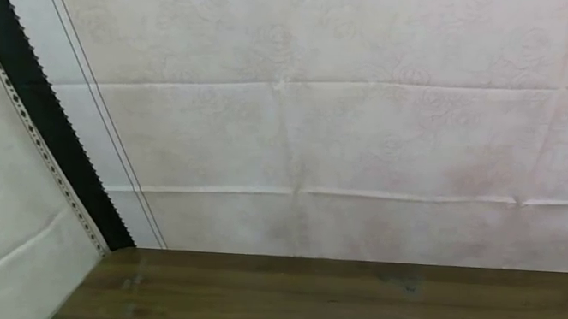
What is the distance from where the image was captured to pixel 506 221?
0.603 meters

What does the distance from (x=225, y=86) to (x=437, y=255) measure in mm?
464

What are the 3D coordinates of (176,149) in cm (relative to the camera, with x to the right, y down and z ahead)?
(-15.6, -1.5, 62.7)

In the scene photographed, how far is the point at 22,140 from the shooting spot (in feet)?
2.162

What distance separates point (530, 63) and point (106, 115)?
1.818 feet

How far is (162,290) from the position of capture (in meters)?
0.661

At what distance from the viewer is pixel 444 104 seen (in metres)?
0.516

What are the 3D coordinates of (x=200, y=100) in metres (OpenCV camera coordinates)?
(-0.110, -0.085, 0.574)

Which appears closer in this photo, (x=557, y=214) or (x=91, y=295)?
(x=557, y=214)

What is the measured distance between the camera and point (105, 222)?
2.414ft

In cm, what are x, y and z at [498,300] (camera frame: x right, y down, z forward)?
(34.2, 24.8, 59.3)

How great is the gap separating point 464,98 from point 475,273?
14.22 inches

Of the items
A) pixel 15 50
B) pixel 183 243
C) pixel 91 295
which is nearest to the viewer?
pixel 15 50

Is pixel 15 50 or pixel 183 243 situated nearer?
pixel 15 50

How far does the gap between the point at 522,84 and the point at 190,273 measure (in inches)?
23.27

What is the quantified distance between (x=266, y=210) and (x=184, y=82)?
0.826 feet

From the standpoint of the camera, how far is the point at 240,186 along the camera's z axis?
2.155 ft

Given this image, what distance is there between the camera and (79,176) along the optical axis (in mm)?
677

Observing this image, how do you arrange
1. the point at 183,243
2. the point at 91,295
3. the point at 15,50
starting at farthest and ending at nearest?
the point at 183,243, the point at 91,295, the point at 15,50

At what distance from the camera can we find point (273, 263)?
0.708 m

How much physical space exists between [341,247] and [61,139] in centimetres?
46.8

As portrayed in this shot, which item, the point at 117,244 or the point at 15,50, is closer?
the point at 15,50

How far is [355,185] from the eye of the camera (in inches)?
24.51
